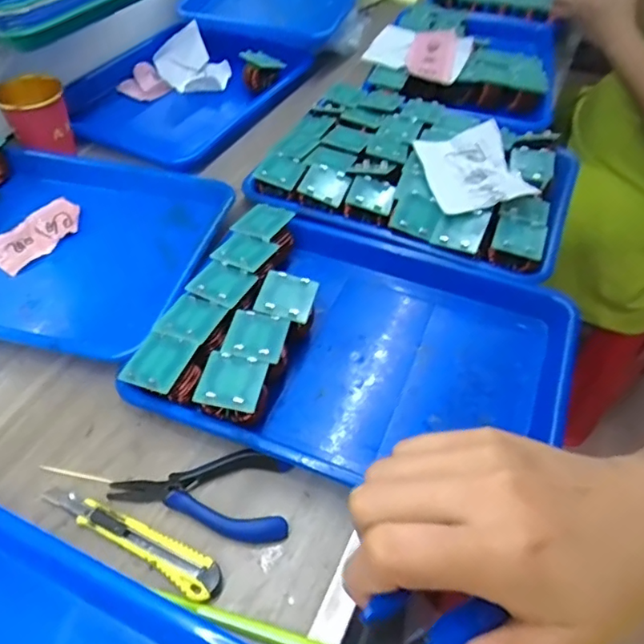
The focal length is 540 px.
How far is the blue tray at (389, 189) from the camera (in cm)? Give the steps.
Opposite edges: (245, 179), (556, 258)
Actual size parallel to the image plane ≈ 35.7 cm
Apparent size = √((556 - 245)² + (258 - 179)²) = 321 px
Distance from the camera = focal length × actual size / apparent size = 540 × 35.7 / 321 = 60.1 cm
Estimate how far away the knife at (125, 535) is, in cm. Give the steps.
Opposite edges: (51, 488), (213, 597)
Actual size parallel to the image plane ≈ 12.9 cm
Apparent size = √((213 - 51)² + (597 - 488)²) = 195 px
Distance from the camera = focal length × actual size / apparent size = 540 × 12.9 / 195 = 35.7 cm
